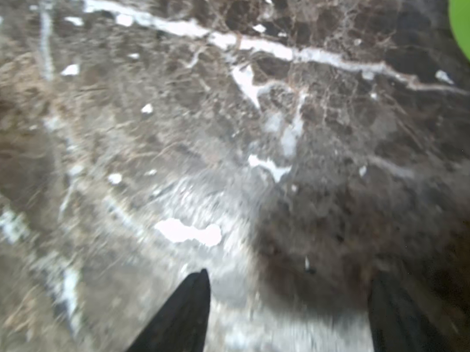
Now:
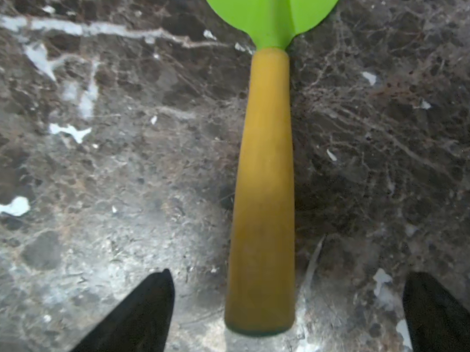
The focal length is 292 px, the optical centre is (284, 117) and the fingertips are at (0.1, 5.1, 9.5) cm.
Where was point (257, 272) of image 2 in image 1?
out of view
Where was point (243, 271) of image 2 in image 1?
out of view
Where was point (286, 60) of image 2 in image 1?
out of view
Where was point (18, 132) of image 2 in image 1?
[217, 158]
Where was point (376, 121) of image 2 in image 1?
out of view
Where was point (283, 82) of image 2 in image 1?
out of view
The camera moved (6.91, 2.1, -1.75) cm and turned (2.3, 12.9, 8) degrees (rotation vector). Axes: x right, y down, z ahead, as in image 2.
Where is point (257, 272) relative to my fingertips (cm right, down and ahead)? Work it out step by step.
In image 1: out of view, so can't triangulate
Depth ≈ 10.1 cm
Right of the camera ≈ -0.9 cm
Down from the camera ≈ 5.0 cm
Offset = (right, down, depth) − fingertips = (-0.9, 5.0, 10.1) − (0.1, 5.1, 9.5) = (-1.0, -0.1, 0.6) cm
Would the fingertips close on that exact spot? maybe
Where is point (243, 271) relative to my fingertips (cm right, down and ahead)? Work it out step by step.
In image 1: out of view, so can't triangulate
Depth ≈ 10.2 cm
Right of the camera ≈ -1.4 cm
Down from the camera ≈ 5.0 cm
Offset = (right, down, depth) − fingertips = (-1.4, 5.0, 10.2) − (0.1, 5.1, 9.5) = (-1.5, -0.1, 0.7) cm
Would the fingertips close on that exact spot? maybe
